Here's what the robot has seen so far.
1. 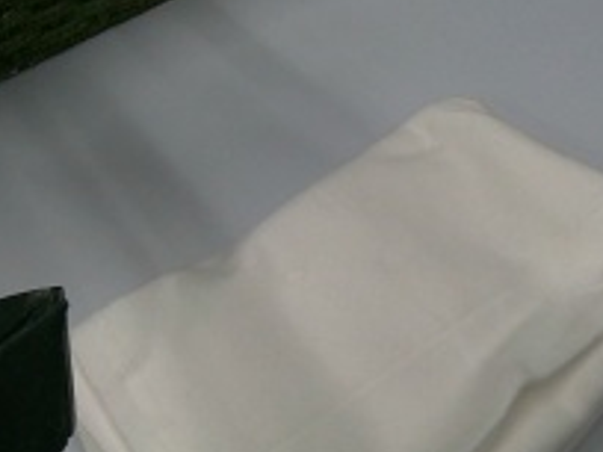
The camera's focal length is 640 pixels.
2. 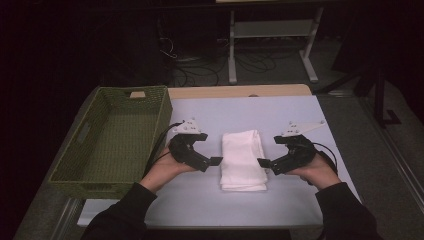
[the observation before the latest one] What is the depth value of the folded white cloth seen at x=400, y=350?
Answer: 20.8 cm
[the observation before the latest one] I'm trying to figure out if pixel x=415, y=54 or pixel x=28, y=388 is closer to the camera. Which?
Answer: pixel x=28, y=388
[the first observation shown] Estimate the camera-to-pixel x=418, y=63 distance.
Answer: 33.8 cm
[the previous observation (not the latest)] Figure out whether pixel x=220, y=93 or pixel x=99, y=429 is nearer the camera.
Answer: pixel x=99, y=429
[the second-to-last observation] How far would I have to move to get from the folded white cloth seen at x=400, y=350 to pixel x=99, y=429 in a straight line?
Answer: 10.2 cm
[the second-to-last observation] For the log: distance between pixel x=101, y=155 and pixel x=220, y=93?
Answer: 6.9 cm
